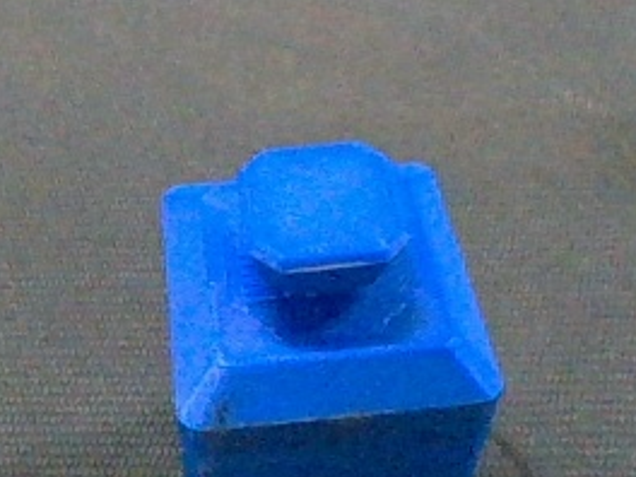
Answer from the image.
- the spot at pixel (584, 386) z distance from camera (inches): 8.9
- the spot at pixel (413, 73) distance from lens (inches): 11.7
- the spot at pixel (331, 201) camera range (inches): 5.3
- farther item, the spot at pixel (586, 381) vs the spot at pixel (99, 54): spot at pixel (99, 54)
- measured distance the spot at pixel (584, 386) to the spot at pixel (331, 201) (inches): 4.4
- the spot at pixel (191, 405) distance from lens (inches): 5.2
